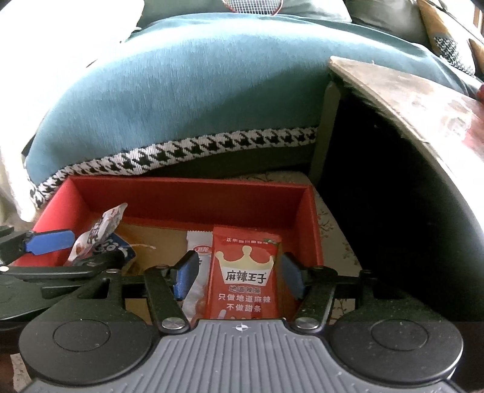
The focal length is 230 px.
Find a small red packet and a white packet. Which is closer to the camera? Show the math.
Small red packet: at (242, 283), depth ≈ 17.3 cm
White packet: at (199, 240), depth ≈ 23.2 cm
Compare the depths: 17.3 < 23.2
Closer: small red packet
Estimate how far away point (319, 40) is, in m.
0.205
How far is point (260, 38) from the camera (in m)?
0.197
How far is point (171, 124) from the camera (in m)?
0.202
